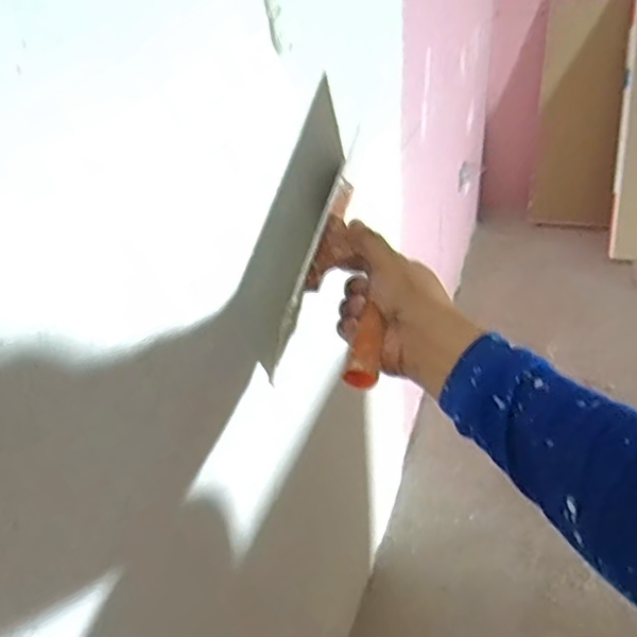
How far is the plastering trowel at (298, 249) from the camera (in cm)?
50.5
